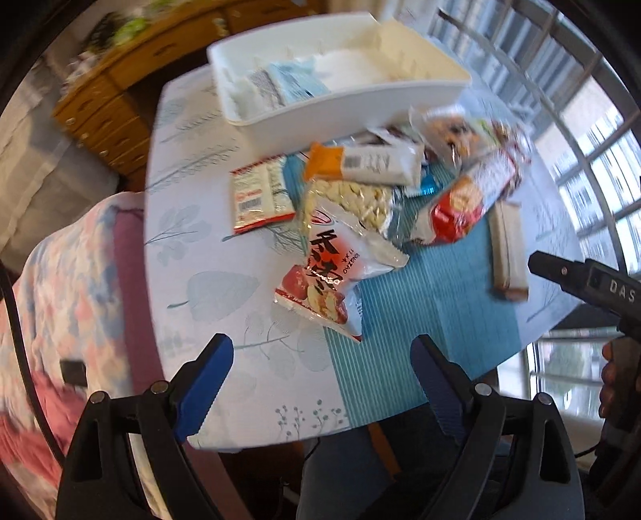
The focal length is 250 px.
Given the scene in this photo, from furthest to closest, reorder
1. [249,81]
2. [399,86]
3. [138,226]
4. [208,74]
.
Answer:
[138,226] → [208,74] → [249,81] → [399,86]

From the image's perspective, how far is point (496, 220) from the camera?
0.878 ft

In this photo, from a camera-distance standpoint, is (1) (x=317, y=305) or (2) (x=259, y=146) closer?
(1) (x=317, y=305)

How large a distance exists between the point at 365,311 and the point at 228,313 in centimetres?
16.6

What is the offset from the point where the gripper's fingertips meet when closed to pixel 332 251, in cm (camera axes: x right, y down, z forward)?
(1.3, -5.3, 10.5)

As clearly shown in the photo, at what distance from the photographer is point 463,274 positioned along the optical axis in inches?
11.17

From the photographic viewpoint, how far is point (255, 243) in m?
0.298

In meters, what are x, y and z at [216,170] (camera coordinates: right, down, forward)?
(-0.149, -0.146, 0.316)

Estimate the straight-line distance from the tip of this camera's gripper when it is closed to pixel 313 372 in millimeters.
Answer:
166

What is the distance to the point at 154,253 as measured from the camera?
0.993ft

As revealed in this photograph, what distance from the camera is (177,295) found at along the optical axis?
0.959 ft

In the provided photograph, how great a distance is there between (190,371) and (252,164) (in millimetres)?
294

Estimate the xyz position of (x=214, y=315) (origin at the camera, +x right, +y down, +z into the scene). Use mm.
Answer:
(-131, 56, 287)

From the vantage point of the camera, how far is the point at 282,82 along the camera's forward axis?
29.0 cm

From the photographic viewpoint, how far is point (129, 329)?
16.14 inches

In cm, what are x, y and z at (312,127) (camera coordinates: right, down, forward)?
(-0.9, -18.6, 28.2)

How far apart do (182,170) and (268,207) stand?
17.1 centimetres

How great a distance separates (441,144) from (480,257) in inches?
6.35

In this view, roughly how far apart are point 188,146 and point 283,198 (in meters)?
0.207

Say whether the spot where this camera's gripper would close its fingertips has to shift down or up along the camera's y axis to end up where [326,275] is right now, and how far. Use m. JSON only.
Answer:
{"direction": "up", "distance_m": 0.030}

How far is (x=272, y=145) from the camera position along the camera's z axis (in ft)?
0.958

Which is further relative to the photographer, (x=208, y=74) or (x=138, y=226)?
(x=138, y=226)

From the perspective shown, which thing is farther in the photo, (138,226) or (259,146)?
(138,226)

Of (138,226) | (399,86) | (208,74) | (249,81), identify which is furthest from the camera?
(138,226)

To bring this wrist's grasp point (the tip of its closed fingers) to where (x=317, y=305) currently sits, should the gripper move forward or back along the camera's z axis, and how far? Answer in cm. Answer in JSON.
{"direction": "forward", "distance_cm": 11.7}

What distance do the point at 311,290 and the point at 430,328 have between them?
0.509ft

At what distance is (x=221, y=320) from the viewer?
0.937 feet
